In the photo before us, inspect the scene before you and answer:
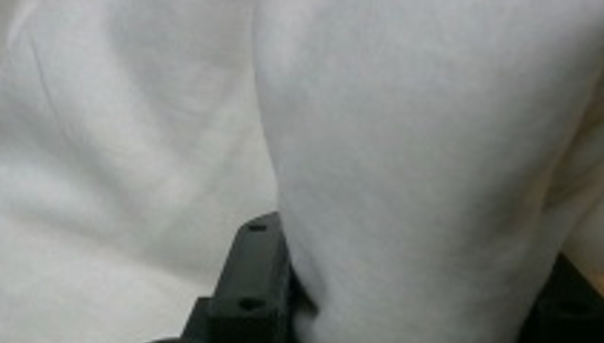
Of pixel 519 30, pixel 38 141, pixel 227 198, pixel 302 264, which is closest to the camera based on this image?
pixel 519 30

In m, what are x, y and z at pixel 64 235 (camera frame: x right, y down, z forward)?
(-0.048, 0.013, 0.127)

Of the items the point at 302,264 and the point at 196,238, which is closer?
the point at 302,264

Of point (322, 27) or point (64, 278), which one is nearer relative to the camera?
point (322, 27)

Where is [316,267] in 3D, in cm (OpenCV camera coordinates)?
(0.2, 1.2, 8.0)

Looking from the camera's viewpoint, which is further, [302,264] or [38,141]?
[38,141]

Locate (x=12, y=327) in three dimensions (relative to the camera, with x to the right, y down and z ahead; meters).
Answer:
(-0.057, 0.031, 0.121)

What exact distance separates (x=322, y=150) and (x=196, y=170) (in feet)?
0.134

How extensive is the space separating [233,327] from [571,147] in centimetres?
4.4

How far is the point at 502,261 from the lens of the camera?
0.067 m

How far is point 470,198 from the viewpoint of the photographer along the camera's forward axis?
62 millimetres

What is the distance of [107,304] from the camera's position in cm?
11.1

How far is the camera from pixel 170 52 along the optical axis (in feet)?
0.353

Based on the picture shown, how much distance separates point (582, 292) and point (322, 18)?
47mm

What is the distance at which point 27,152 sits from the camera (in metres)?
0.137

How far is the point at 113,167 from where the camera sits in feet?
0.380

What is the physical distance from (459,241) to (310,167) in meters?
0.022

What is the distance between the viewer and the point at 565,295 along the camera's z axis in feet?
0.250

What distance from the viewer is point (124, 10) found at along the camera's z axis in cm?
11.5

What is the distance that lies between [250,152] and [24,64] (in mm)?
59

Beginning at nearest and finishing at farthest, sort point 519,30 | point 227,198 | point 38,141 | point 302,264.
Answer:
1. point 519,30
2. point 302,264
3. point 227,198
4. point 38,141

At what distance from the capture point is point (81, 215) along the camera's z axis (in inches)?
4.90

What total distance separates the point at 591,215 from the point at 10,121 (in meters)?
0.118
